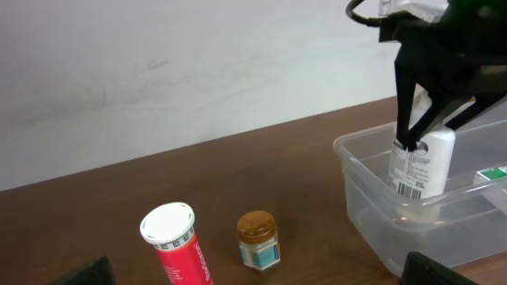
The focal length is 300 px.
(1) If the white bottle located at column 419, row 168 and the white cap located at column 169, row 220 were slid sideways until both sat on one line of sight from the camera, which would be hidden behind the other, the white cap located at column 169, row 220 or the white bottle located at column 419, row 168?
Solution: the white bottle
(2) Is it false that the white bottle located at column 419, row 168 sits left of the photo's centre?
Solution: yes
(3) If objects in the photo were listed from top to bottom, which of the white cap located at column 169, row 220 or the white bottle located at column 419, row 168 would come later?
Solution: the white cap
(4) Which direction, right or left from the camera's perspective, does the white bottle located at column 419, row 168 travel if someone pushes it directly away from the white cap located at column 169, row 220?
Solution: right
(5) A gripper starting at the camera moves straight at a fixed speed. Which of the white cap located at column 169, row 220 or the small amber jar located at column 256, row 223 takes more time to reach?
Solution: the small amber jar
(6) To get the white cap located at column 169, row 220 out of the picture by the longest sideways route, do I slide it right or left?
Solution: right
